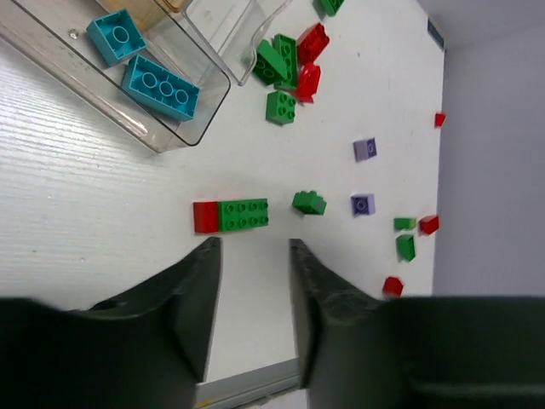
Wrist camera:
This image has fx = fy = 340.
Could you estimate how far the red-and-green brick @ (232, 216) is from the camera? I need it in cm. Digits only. 34.6
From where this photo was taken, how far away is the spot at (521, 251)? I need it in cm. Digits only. 73.5
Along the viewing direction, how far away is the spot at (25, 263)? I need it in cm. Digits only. 24.7
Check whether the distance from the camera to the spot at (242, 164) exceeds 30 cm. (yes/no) Yes
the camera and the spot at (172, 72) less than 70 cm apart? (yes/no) Yes
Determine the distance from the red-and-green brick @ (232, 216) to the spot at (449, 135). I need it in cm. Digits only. 75.5
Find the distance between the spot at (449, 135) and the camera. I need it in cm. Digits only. 86.4
